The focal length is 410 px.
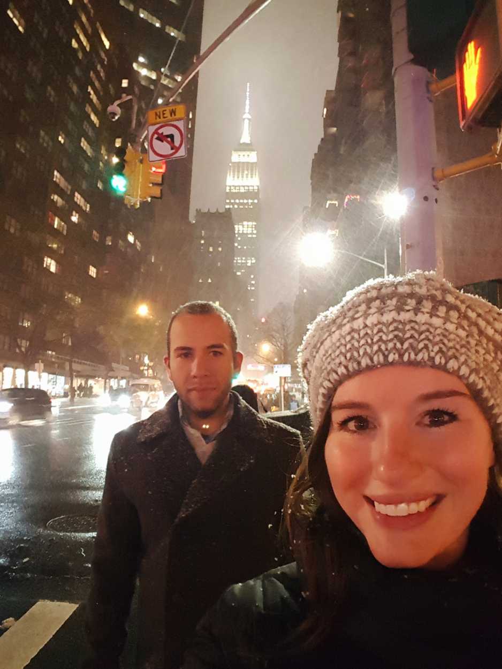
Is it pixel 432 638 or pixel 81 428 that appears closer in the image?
pixel 432 638

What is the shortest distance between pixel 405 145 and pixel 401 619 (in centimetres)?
597

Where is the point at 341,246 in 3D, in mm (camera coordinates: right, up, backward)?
(13111, 12722, -59594)

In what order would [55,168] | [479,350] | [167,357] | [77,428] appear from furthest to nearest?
[55,168], [77,428], [167,357], [479,350]

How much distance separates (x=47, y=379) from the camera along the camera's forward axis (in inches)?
2432

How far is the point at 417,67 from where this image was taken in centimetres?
565

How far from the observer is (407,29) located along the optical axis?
566cm

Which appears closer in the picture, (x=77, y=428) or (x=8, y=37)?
(x=77, y=428)

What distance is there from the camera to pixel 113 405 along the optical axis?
45.9 m

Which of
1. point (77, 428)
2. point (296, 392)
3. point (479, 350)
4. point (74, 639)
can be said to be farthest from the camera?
point (296, 392)

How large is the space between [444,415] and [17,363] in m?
63.0

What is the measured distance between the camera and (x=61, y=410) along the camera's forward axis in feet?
117

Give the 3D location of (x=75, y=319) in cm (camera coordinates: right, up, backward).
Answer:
(-2060, 172, -4803)

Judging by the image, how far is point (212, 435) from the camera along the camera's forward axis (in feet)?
7.89

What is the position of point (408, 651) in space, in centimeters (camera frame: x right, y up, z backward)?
(39, -78, -101)

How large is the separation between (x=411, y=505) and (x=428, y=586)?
7.7 inches

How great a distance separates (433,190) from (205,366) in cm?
455

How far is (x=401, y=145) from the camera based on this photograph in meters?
5.77

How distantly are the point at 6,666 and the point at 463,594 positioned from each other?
3867 millimetres

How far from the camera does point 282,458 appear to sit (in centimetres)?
231

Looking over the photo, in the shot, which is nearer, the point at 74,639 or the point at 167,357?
the point at 167,357

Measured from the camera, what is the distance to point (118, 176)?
9.87 metres

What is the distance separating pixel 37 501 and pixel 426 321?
8921 mm
